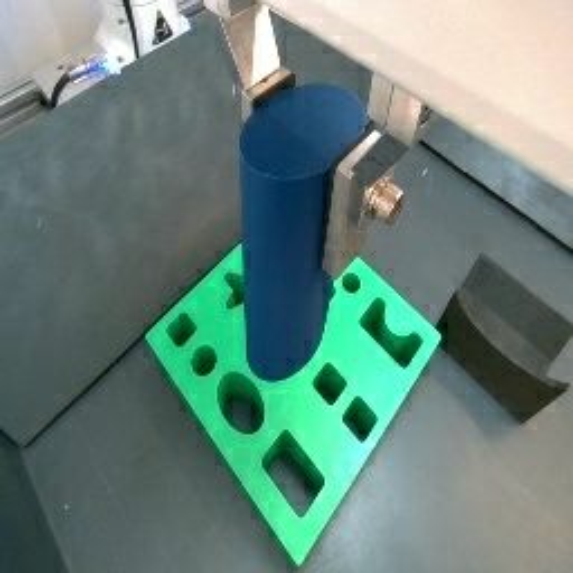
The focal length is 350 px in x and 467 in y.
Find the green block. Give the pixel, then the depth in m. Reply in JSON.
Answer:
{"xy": [292, 392], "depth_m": 0.355}

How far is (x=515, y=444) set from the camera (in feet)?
1.252

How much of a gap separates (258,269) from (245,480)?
9.03 inches

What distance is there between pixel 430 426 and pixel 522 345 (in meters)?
0.150

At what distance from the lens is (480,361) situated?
0.396 meters

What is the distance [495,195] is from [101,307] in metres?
0.575

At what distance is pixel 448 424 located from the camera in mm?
391

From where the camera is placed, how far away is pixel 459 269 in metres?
0.484

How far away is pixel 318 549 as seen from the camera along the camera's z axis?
33.8 centimetres

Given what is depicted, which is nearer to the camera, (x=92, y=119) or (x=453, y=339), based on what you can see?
(x=92, y=119)

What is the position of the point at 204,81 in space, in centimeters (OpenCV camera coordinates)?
(-9.5, -19.7, 44.1)

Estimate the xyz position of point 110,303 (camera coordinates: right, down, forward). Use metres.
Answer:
(-0.195, 0.012, 0.403)

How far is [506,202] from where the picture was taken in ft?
1.751

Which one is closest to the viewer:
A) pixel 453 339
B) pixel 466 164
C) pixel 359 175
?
pixel 359 175

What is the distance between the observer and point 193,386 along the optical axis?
35.7 cm

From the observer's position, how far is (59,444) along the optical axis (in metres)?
0.380

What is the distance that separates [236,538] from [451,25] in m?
0.363

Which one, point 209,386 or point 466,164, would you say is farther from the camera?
point 466,164
